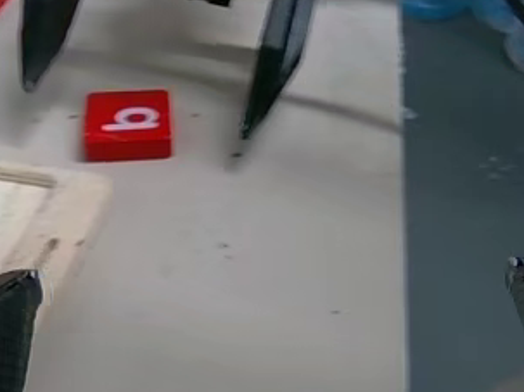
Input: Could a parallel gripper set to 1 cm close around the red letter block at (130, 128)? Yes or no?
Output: No.
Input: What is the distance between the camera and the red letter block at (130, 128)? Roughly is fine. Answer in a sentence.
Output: The depth at the red letter block at (130, 128) is 23 cm.
